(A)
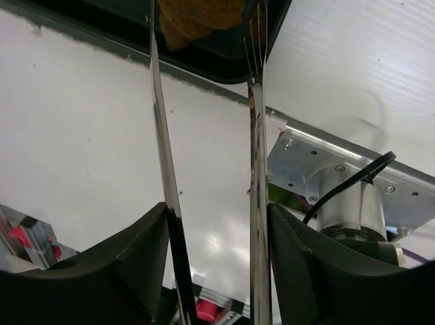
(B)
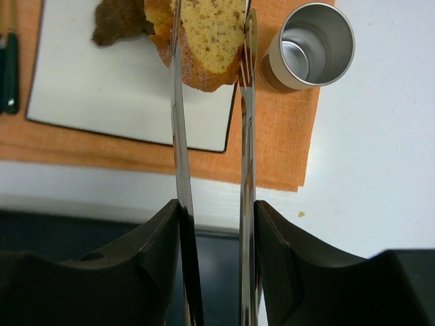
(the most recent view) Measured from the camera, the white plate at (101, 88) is eleven inches away.
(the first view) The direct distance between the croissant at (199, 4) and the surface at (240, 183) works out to nine inches.
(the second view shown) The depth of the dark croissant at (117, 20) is ten inches.
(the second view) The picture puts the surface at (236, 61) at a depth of eight inches.
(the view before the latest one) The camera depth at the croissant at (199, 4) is eight inches.
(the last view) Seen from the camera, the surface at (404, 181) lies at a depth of fifteen inches.
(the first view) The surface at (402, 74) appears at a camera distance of nine inches.
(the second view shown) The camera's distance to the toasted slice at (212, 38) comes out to seven inches.
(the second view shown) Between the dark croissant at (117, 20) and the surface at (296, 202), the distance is twelve inches.
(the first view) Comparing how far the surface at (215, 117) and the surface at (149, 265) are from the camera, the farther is the surface at (215, 117).
